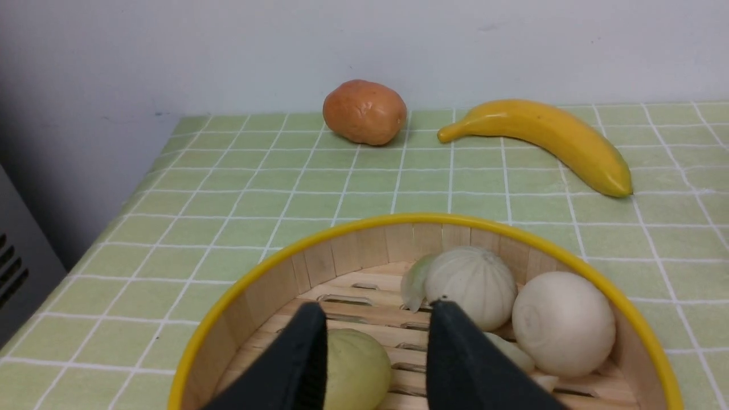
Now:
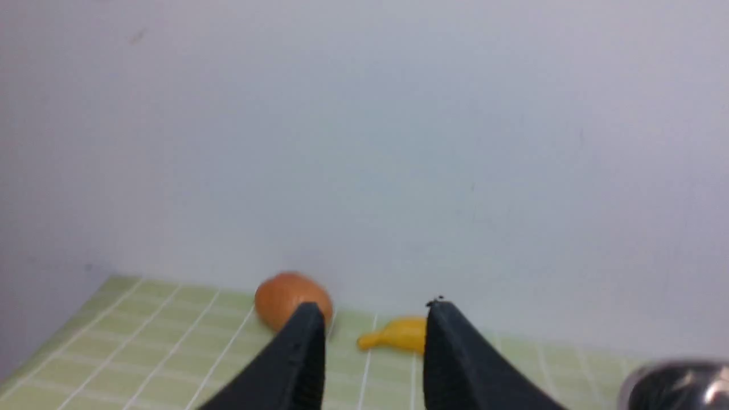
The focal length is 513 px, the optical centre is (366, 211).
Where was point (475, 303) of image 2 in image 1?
[564, 75]
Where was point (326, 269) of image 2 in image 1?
[392, 69]
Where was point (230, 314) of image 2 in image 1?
[304, 133]
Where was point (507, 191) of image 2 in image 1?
out of view
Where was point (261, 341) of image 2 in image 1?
[339, 149]
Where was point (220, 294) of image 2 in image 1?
[290, 117]
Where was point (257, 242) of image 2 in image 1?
[314, 53]
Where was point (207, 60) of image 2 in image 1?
out of view
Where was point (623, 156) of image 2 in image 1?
out of view
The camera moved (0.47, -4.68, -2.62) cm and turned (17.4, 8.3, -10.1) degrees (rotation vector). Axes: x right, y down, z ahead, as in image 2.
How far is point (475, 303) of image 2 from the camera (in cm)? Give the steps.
Same point in image 1: (564, 75)
Lens distortion: small
Without the rotation = (564, 75) rotated by (-17.4, -8.3, 10.1) degrees = (485, 264)
Shift in y = 264 - 303 = -39 px
Pixels from centre = 264 - 211 = 53 px
Depth = (focal length * move down - pixels from centre * move ahead) / shift = (513 * (-4.68) - 53 * (-2.62)) / (-39) = (-2400.84 - (-138.86)) / (-39) = -2261.98 / (-39) = 58.0 cm
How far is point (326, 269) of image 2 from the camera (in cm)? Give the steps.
Same point in image 1: (392, 69)
Lens distortion: small
Without the rotation = (392, 69) rotated by (-17.4, -8.3, 10.1) degrees = (328, 228)
Shift in y = 228 - 269 = -41 px
Pixels from centre = 228 - 211 = 17 px
Depth = (focal length * move down - pixels from centre * move ahead) / shift = (513 * (-4.68) - 17 * (-2.62)) / (-41) = (-2400.84 - (-44.54)) / (-41) = -2356.3 / (-41) = 57.5 cm
